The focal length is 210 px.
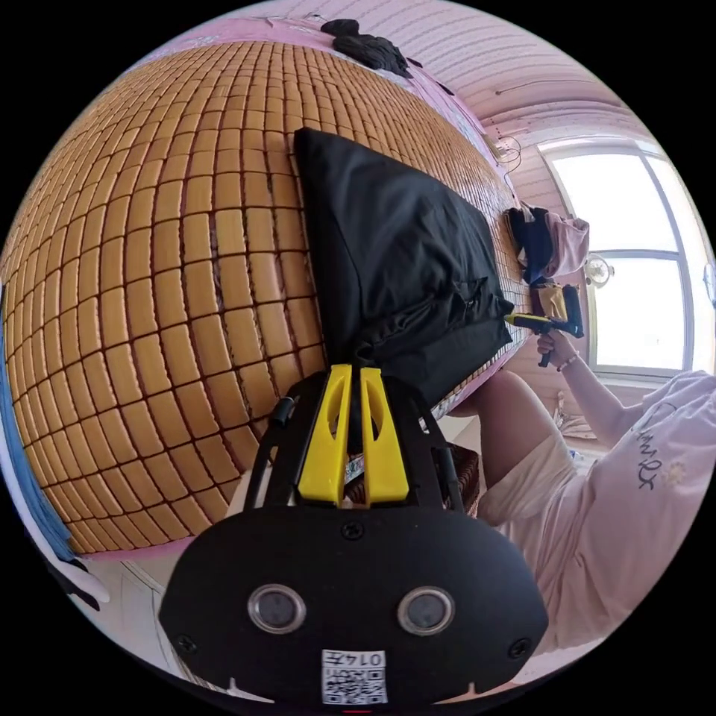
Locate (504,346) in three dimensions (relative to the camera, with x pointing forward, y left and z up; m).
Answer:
(0.429, -0.342, 0.048)

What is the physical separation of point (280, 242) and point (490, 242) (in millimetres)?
434

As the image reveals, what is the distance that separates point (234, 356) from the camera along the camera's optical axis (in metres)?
0.121

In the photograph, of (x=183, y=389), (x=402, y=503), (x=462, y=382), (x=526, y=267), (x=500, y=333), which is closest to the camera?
(x=402, y=503)

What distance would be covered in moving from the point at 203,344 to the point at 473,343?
33.0cm

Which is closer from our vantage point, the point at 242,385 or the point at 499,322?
the point at 242,385

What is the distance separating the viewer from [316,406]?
91 mm

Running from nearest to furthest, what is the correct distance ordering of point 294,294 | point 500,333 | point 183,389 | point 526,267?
1. point 183,389
2. point 294,294
3. point 500,333
4. point 526,267

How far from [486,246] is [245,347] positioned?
1.487 ft

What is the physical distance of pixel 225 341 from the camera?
0.118 metres

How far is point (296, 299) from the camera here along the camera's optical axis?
14.4cm

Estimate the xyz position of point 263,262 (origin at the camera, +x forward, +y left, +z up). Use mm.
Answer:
(127, 67, 72)

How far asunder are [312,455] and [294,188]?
7.54 inches

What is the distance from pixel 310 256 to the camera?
14.7 centimetres

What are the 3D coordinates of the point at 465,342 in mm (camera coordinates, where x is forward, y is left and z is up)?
(281, -153, 35)

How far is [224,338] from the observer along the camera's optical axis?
117 mm

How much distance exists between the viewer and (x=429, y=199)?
8.69 inches

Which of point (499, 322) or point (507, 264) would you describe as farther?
point (507, 264)

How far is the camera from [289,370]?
14.4 centimetres

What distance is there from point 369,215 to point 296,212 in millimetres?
67

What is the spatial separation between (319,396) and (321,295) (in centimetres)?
8.7

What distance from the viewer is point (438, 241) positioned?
0.739ft

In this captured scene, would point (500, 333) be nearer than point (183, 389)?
No
